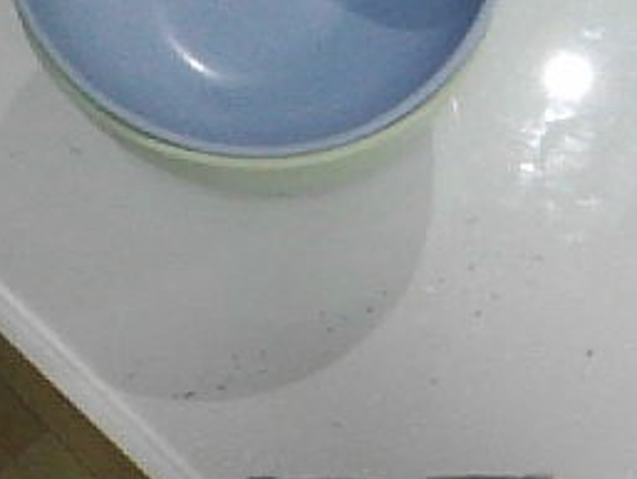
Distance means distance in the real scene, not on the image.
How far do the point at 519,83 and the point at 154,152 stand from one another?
0.426ft

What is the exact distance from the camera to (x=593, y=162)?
376mm

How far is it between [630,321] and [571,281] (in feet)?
0.068

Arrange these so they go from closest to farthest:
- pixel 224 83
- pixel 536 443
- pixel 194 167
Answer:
pixel 194 167
pixel 536 443
pixel 224 83

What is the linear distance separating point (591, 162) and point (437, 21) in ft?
0.226

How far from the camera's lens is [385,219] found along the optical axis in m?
0.368

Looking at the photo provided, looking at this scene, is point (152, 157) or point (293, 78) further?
point (293, 78)

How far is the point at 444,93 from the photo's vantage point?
1.052 feet

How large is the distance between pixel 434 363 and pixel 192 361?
0.070m

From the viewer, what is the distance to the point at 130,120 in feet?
1.017

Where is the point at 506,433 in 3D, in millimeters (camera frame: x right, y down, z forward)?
(53, 55, 343)

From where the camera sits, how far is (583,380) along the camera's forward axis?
0.348m

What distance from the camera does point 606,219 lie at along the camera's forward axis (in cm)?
36.8

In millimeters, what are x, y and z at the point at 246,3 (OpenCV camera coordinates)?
(-22, -72, 375)

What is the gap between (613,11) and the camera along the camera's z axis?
39.9cm

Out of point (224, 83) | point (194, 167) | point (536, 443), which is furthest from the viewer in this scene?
point (224, 83)

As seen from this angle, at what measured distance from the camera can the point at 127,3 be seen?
362 millimetres

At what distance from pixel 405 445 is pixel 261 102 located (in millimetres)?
109

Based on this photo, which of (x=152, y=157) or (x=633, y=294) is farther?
(x=633, y=294)

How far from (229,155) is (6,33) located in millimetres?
120

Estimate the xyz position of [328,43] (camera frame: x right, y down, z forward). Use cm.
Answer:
(0.3, -5.9, 37.1)

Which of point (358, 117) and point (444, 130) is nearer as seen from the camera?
point (358, 117)

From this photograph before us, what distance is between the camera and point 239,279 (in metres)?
0.361
